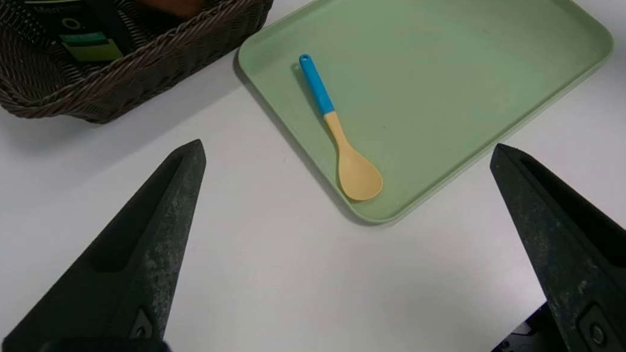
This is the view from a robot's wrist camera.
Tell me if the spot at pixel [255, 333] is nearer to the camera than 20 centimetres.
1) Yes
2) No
2
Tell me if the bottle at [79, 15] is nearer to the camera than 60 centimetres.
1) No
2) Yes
2
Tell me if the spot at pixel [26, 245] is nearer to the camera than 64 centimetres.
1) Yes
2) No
1
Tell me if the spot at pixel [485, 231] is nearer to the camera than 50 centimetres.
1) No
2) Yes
2
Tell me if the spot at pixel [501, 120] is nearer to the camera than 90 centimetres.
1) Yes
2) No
1
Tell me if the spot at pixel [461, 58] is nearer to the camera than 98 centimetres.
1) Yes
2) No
1
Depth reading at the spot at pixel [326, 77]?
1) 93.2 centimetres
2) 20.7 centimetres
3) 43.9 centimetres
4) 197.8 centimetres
3
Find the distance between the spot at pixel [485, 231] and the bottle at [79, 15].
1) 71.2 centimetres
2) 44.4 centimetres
2
